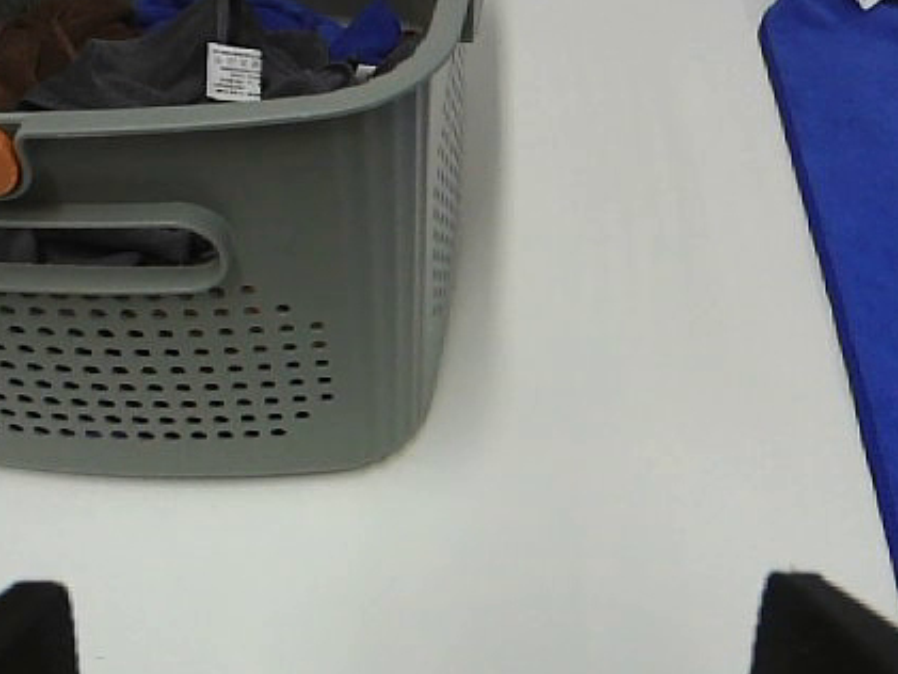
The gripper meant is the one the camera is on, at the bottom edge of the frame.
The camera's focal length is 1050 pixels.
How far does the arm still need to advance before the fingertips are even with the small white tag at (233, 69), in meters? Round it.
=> 0.42m
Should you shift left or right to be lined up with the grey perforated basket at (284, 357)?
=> left
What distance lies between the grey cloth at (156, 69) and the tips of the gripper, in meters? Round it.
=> 0.44m
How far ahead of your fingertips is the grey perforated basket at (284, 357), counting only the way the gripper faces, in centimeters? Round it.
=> 25cm
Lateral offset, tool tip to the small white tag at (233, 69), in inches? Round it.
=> 3in to the left
